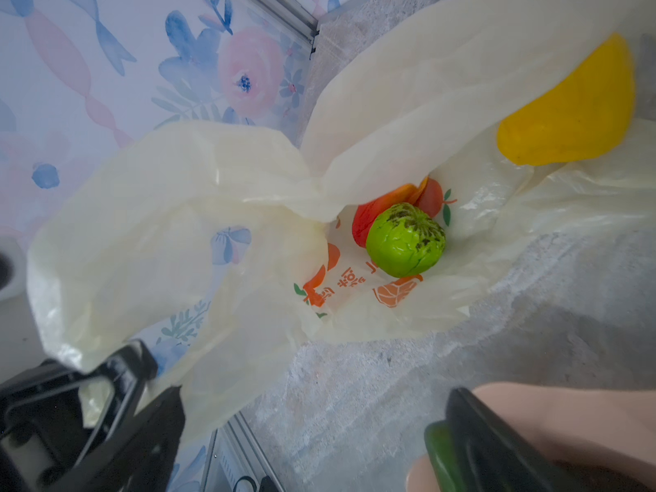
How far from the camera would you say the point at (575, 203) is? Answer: 22 centimeters
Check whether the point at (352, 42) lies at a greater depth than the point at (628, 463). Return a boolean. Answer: true
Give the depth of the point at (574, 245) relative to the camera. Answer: 22 centimeters
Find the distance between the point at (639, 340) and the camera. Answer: 19 centimeters
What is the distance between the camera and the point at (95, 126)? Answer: 38 centimeters
